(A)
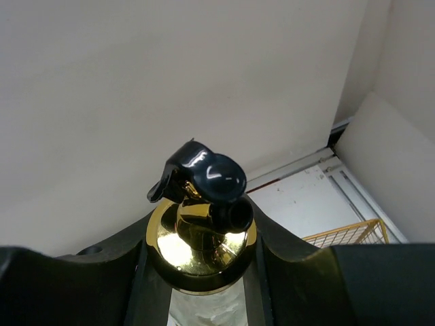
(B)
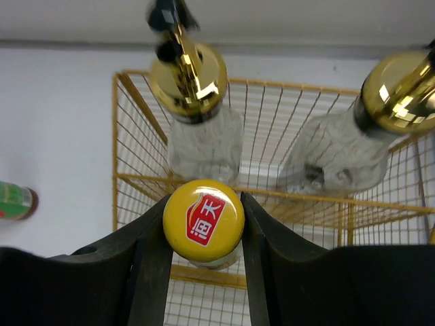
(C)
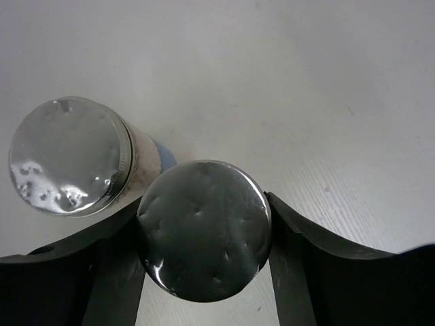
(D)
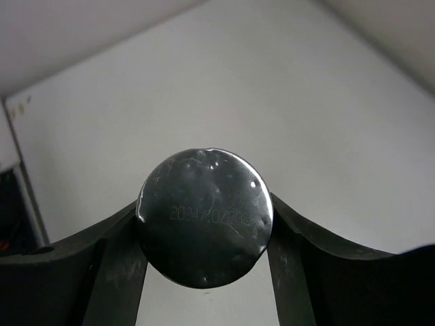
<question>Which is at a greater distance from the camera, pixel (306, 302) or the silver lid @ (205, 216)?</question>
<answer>the silver lid @ (205, 216)</answer>
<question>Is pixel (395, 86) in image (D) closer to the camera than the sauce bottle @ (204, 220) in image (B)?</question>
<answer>nope</answer>
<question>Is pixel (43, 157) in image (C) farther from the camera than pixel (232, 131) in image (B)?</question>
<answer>nope</answer>
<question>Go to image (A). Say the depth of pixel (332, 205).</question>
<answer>566mm</answer>
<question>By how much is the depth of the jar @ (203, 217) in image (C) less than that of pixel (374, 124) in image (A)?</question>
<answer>456mm</answer>
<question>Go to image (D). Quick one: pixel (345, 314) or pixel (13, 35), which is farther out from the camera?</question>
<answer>pixel (13, 35)</answer>
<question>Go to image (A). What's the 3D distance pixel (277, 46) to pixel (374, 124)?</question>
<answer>310mm</answer>
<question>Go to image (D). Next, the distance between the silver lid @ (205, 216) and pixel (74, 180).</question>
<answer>413mm</answer>
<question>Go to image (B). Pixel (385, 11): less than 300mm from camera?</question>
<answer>nope</answer>
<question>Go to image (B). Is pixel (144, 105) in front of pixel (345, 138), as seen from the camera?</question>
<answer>nope</answer>
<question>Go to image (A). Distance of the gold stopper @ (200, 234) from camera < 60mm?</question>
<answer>nope</answer>
